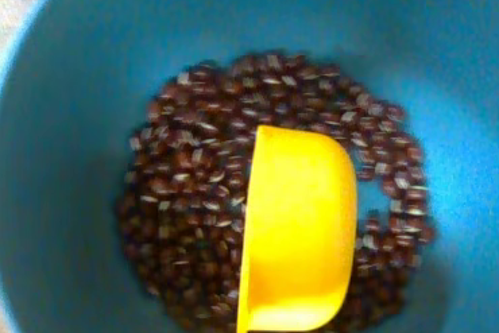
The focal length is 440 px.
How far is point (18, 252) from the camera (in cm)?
12.6
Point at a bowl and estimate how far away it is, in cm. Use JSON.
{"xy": [471, 43], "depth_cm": 13.7}
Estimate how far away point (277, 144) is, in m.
0.118
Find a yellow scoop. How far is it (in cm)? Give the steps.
Position in the image: (300, 216)
Edge pixels: (291, 329), (308, 132)
Span in the image = sqrt((308 - 291)**2 + (329 - 132)**2) = 198 px
Real span ~ 5.4 cm
Depth = focal length * real span / span in the image = 440 * 5.4 / 198 = 12.0 cm
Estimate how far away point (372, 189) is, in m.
0.173
